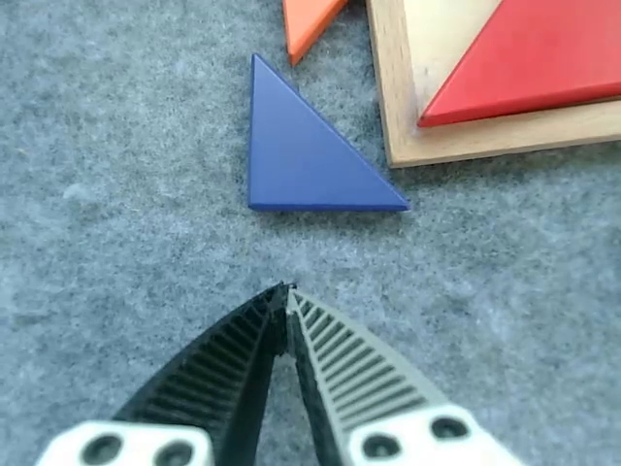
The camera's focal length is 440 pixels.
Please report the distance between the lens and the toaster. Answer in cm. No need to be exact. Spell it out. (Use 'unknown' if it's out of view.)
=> unknown
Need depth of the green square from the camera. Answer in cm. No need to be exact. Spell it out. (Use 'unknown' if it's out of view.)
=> unknown
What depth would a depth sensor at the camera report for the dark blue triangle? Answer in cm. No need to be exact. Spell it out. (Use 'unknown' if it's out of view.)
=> thirteen centimetres
